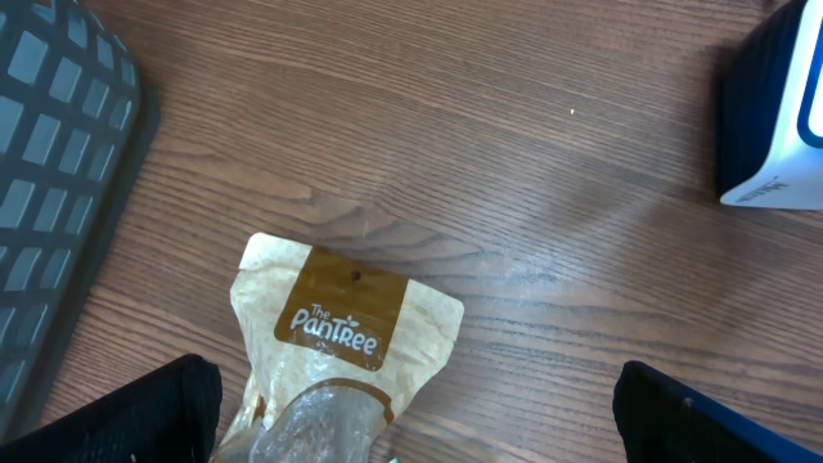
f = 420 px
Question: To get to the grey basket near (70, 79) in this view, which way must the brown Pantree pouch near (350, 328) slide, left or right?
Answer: left

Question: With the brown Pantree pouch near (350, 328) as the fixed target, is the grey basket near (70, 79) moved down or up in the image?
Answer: down

